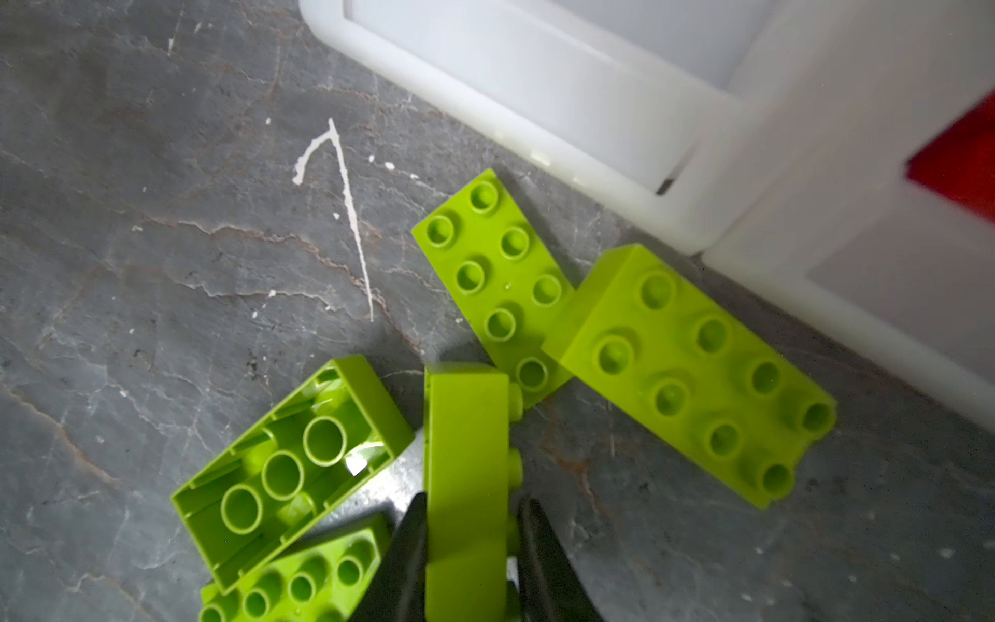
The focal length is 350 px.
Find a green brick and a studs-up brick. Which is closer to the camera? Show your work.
Green brick: at (644, 338), depth: about 7.9 cm
Studs-up brick: at (488, 255), depth: about 10.5 cm
Comparison: 7.9 < 10.5
Closer to the camera: green brick
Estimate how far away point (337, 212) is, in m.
0.124
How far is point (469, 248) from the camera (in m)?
0.106
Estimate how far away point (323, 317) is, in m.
0.123
